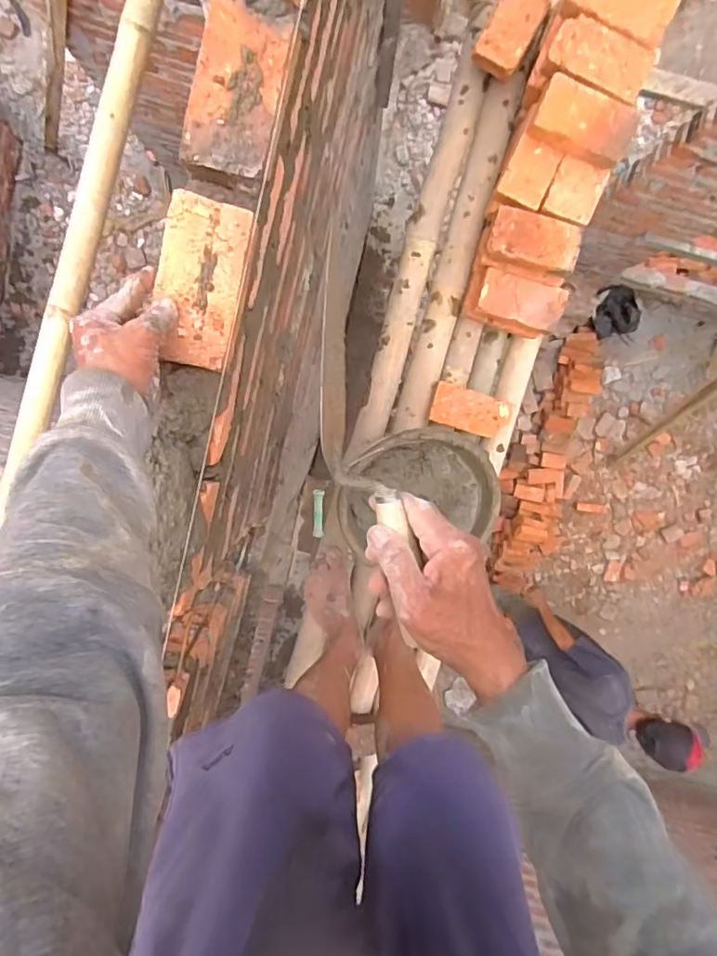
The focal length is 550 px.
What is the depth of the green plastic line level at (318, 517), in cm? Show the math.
Edges: (319, 489), (318, 539)
Real size ≈ 8.4 cm
Size in the image = √((319 − 318)² + (539 − 489)²) = 50 px
Distance = focal length × real size / size in the image = 550 × 8.4 / 50 = 92.4 cm
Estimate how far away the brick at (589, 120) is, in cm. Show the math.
Edges: (538, 100), (630, 141)
Real size ≈ 16.4 cm
Size in the image = √((630 − 538)² + (141 − 100)²) = 101 px
Distance = focal length × real size / size in the image = 550 × 16.4 / 101 = 89.3 cm
